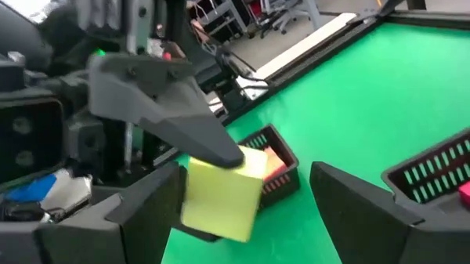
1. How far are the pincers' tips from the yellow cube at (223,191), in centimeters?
1.6 centimeters.
